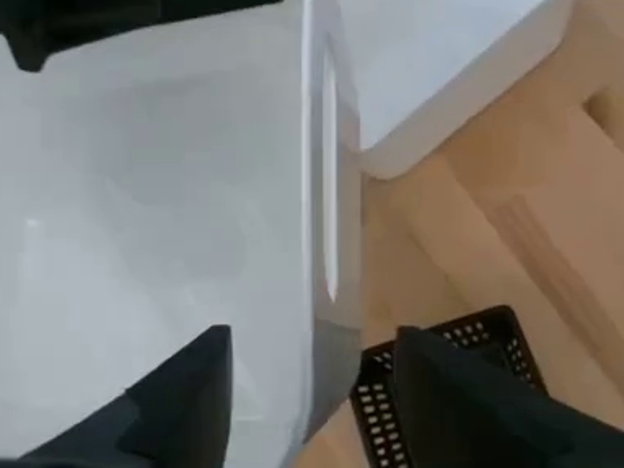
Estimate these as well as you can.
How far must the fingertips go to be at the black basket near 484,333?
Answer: Around 25.7cm
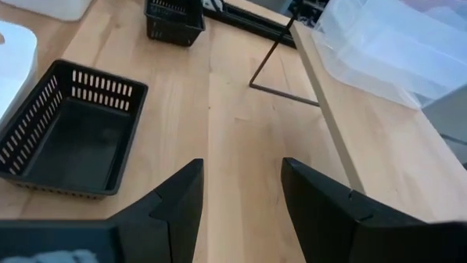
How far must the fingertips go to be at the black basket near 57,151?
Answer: Around 26.0cm
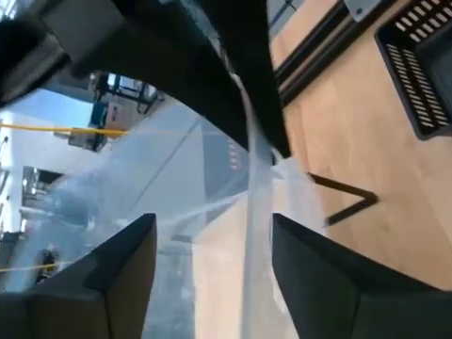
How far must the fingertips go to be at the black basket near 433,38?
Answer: Around 38.0cm
